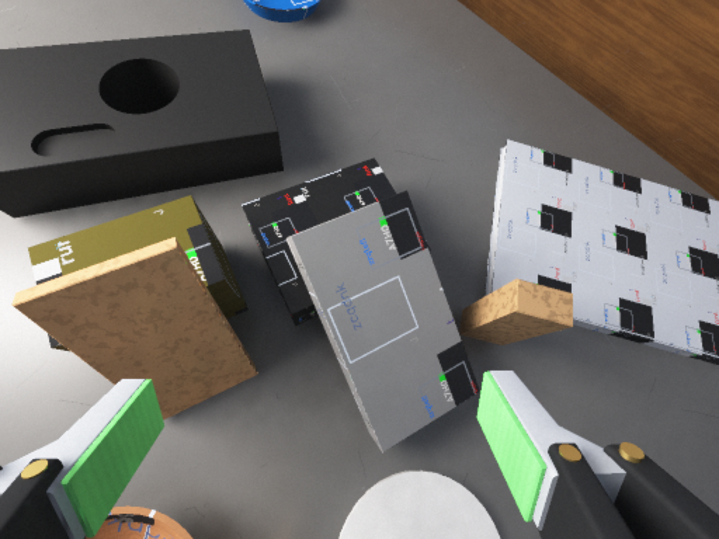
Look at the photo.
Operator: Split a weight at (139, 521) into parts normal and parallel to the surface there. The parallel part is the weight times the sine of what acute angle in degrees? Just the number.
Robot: 48
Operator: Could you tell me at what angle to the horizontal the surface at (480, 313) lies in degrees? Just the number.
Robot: 90
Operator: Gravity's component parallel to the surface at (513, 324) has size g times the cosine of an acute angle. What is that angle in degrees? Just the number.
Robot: 0
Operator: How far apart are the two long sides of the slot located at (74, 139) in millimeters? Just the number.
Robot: 21
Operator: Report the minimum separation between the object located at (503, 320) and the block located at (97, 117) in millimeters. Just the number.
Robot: 184
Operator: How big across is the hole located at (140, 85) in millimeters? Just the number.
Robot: 53
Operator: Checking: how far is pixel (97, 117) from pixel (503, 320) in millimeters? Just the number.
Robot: 293
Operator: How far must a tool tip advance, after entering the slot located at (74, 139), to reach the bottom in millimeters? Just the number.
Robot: 5
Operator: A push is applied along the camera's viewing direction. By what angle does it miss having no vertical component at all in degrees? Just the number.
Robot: 68
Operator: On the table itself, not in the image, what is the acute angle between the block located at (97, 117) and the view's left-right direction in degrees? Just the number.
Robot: 17
